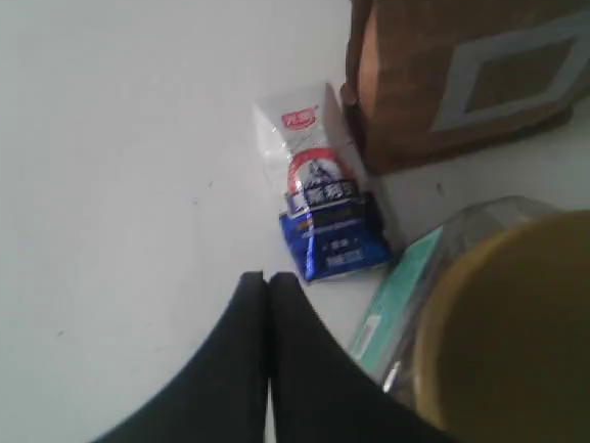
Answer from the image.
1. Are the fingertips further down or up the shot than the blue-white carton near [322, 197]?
In the shot, the fingertips appear further down.
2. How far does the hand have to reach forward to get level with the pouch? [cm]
Roughly 10.5 cm.
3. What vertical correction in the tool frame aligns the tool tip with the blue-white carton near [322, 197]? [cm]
The gripper should go 2.7 cm down.
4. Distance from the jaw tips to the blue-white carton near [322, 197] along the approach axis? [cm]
I'd say 12.9 cm.
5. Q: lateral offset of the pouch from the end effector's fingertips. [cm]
8.1 cm right to line up with the pouch.
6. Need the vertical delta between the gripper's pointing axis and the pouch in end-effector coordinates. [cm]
I'd say 4.6 cm up.
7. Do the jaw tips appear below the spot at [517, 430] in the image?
No.
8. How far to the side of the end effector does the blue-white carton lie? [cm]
2.9 cm right, roughly.
